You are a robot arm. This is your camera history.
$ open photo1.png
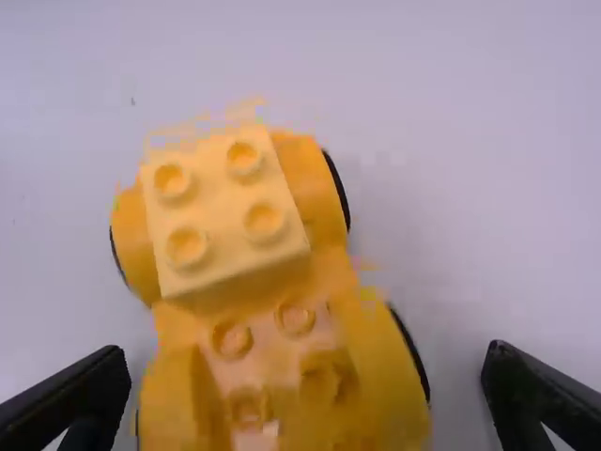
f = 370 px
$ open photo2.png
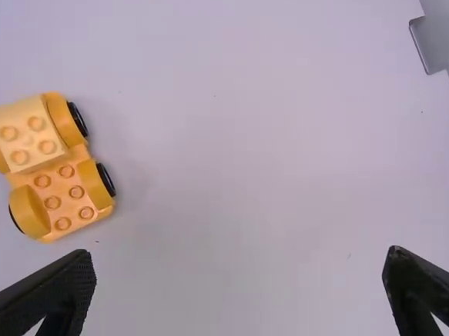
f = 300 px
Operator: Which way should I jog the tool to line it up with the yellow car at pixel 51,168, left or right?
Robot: left
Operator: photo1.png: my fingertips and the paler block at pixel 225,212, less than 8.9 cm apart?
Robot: yes
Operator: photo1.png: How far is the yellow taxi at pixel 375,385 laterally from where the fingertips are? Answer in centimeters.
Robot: 1.4 cm to the right
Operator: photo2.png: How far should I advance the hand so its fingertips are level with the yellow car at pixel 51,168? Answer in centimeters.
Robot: 10.8 cm
